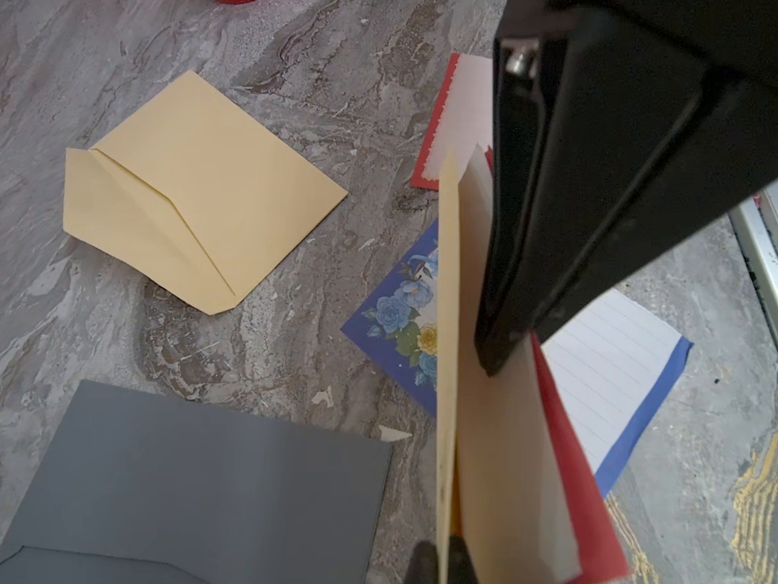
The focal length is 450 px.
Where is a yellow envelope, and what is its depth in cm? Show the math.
Position in the image: (191, 195)
Opposite edges: (133, 266), (250, 117)
Size in the image = sqrt((250 - 133)^2 + (266 - 117)^2) = 189 px
Physical size ≈ 14.5 cm
Distance from the camera = focal length * physical size / size in the image = 450 * 14.5 / 189 = 34.5 cm
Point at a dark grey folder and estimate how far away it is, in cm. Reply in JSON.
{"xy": [182, 561], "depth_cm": 24.7}
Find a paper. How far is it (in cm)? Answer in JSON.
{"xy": [616, 354], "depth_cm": 25.9}
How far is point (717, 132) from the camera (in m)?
0.070
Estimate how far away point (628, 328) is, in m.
0.264
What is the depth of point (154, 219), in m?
0.342
